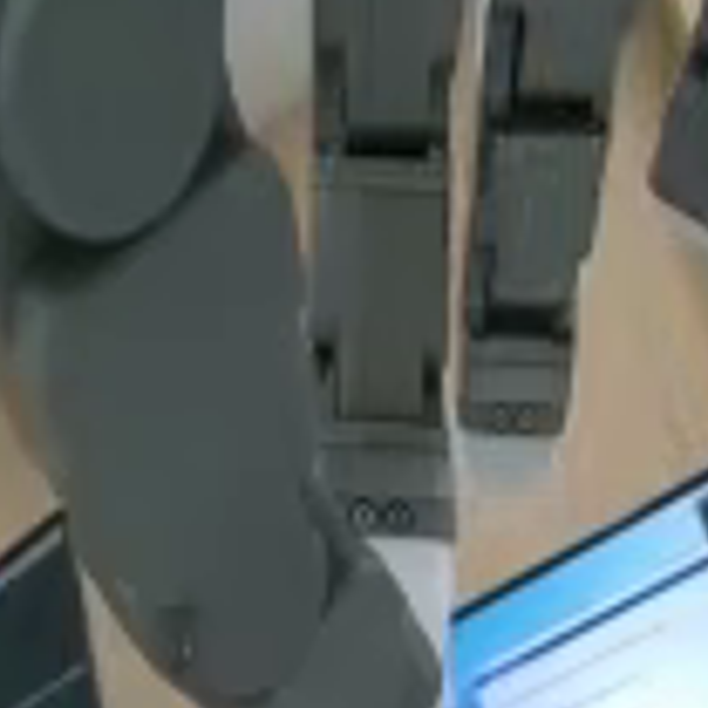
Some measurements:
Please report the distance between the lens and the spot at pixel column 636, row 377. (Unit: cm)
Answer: 262 centimeters.
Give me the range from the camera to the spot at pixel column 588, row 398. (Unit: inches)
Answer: 104 inches.
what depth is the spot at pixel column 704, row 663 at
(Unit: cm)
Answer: 89 centimeters.
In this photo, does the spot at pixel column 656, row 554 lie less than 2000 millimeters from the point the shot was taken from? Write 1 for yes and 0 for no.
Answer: 1
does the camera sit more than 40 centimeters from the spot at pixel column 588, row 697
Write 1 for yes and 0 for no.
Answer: 1
